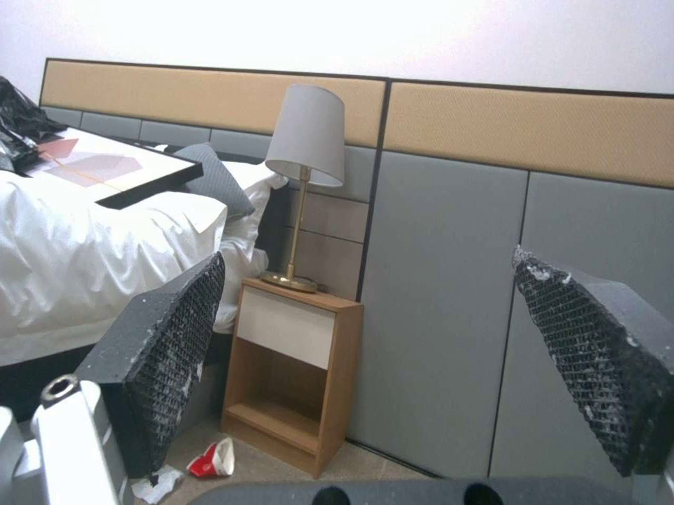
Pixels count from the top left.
| the wooden nightstand seen at <295, 372> camera distance | 1.5 m |
| distance from camera to the spot at <265, 299> | 1.2 m |
| the spot at <31, 70> camera distance | 2.1 m |
| Euclidean distance the wooden nightstand seen at <295, 372> to the spot at <57, 52> | 2.1 m |
| measured depth of the spot at <289, 418> | 1.3 m |
| the spot at <57, 52> depth value | 2.1 m |
